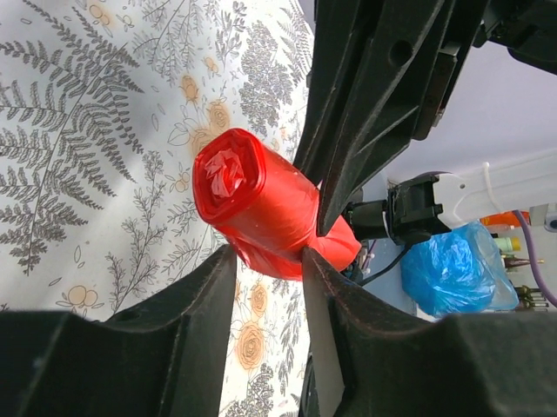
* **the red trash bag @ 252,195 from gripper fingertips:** 0.06 m
